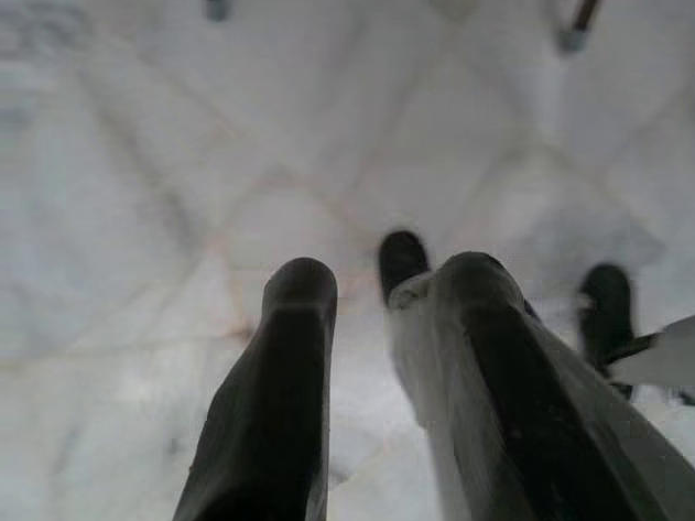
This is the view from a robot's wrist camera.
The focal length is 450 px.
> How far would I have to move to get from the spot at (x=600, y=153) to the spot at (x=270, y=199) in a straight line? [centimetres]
About 43.5 centimetres.
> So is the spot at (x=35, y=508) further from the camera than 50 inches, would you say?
no
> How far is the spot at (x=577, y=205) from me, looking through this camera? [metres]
Around 0.589 metres.
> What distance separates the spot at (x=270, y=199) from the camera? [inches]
Maybe 23.8 inches.
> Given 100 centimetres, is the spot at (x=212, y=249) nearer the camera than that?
yes
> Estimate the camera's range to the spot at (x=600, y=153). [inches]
Roughly 22.9 inches.
